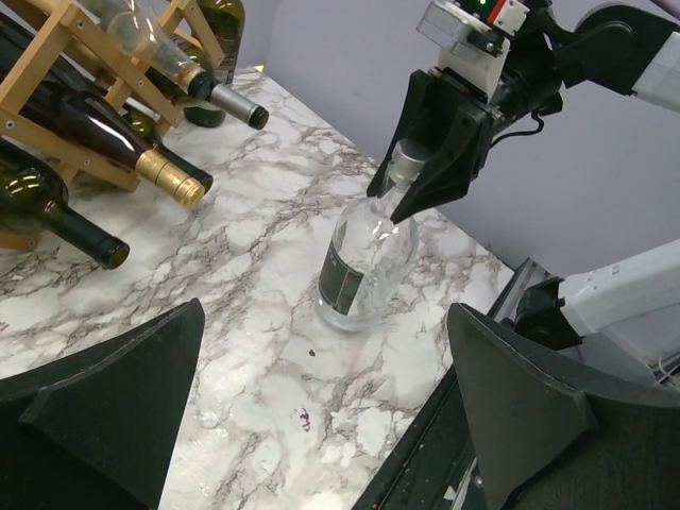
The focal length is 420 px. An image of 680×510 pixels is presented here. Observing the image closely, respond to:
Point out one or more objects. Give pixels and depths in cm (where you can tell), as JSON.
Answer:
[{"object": "clear bottle", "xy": [361, 266]}, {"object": "racked bottles", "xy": [96, 138], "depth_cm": 39.6}]

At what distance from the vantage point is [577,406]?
68 mm

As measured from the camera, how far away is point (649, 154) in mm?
639

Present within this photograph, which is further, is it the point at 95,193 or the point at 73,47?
the point at 95,193

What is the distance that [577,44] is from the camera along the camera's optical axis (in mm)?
334

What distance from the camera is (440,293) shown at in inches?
26.14

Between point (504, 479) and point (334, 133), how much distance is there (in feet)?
2.797

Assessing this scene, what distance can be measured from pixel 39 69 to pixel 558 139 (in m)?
0.719

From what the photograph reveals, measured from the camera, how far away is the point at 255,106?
50.6cm

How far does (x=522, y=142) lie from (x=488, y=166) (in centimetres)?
7.5

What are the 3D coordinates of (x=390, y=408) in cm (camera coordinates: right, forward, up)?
(5.5, 49.0, -17.5)

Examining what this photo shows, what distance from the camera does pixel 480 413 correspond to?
0.116 m

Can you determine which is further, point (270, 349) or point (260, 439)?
point (270, 349)

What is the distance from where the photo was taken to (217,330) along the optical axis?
47.1 centimetres

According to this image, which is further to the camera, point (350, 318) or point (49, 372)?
point (350, 318)

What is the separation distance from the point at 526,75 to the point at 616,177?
425 millimetres

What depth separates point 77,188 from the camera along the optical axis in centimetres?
52.9

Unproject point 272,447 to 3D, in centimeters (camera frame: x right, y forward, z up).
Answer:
(-7.0, 40.9, -18.5)
